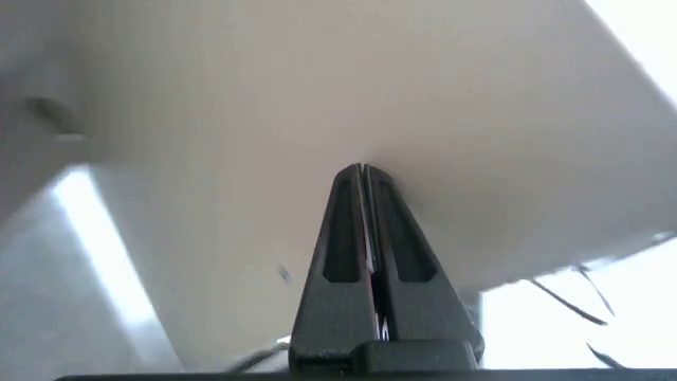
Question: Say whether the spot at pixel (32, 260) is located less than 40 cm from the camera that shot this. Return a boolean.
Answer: False

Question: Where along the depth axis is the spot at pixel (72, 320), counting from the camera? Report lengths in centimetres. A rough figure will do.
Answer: ~60 cm

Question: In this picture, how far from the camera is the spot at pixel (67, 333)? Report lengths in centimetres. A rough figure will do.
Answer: ~58 cm

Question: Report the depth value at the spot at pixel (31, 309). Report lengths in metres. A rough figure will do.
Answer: ~0.58 m

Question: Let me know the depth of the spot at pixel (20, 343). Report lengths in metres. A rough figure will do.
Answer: ~0.55 m

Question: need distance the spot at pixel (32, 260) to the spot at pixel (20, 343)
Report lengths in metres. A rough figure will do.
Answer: ~0.14 m

